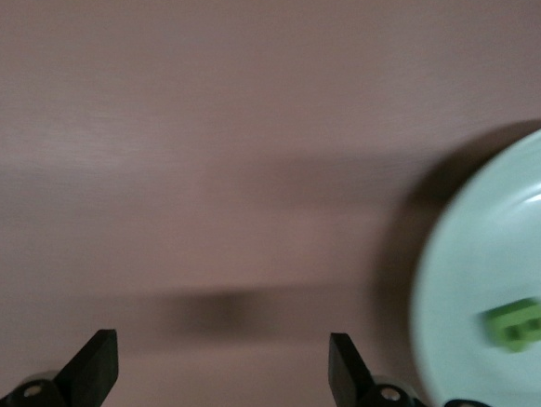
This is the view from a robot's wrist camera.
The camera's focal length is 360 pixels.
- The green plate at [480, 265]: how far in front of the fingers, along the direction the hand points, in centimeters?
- approximately 4.2 cm
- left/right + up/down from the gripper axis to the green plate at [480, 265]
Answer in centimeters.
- right by 14.4 cm, up by 2.9 cm
